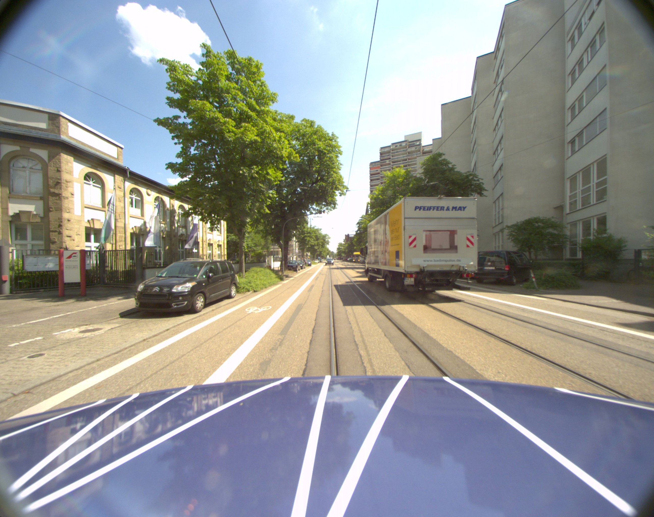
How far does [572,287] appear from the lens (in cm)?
1109

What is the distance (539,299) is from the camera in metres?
9.30

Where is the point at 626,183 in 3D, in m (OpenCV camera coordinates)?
(18.00, -4.68, 13.85)

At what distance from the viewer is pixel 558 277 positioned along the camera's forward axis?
11334 millimetres

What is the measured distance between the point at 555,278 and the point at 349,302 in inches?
417

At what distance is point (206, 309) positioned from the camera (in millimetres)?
8265

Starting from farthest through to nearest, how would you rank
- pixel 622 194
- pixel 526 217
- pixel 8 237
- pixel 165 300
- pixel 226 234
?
pixel 226 234 > pixel 526 217 > pixel 622 194 > pixel 8 237 > pixel 165 300

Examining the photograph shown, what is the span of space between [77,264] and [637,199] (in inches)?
1126

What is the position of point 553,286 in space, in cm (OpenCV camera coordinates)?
(1071, 120, 1092)

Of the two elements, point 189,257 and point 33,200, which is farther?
point 189,257

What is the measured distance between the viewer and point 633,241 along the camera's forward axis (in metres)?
13.8

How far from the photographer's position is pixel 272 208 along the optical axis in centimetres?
2317

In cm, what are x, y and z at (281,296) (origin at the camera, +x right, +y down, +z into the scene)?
(-216, 164, 1057)

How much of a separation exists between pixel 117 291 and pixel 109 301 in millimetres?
2611

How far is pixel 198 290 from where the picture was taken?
7098 mm

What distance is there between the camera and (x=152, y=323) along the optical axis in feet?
21.0

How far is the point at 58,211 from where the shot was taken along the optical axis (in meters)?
12.6

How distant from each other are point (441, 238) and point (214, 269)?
7664mm

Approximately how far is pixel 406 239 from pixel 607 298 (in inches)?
334

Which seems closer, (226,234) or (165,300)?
(165,300)

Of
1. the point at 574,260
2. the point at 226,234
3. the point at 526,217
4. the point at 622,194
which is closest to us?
the point at 622,194

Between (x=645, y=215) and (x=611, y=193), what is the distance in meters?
2.00

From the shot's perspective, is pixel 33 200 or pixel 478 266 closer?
pixel 478 266
